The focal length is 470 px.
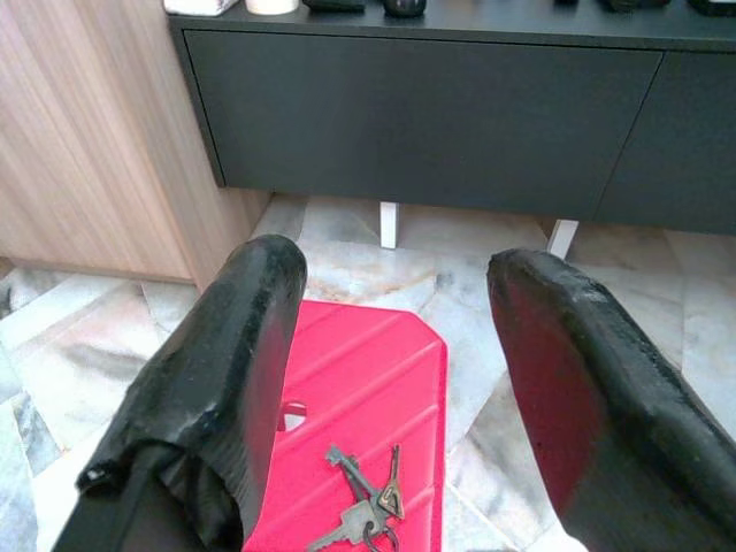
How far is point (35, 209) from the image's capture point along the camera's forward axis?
3.042 feet

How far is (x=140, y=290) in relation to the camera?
3.590ft

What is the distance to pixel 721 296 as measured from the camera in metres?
1.03

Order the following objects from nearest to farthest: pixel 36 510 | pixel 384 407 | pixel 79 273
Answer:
pixel 384 407
pixel 36 510
pixel 79 273

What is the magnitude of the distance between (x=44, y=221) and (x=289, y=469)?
87.6cm

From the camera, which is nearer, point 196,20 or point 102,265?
point 196,20

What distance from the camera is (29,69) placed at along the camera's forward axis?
2.282 feet

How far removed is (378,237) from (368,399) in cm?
83.6

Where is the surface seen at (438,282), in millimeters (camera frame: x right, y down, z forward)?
(175, 36, 1095)

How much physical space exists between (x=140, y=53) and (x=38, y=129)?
0.745ft

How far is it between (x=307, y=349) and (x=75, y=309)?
863 mm

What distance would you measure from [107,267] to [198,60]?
50.1cm

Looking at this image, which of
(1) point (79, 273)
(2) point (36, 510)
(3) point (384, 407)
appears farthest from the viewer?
(1) point (79, 273)

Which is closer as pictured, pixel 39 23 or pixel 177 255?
pixel 39 23

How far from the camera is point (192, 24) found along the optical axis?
30.38 inches

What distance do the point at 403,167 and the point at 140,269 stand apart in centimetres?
60.5

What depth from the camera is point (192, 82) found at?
843 millimetres

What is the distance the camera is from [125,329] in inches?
39.84

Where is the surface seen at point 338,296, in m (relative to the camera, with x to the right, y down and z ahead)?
(-0.061, 0.067, 1.078)

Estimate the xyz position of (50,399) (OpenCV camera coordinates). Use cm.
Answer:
(-61.4, 26.0, 90.1)

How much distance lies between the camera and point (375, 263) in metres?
1.15

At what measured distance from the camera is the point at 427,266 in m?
1.13
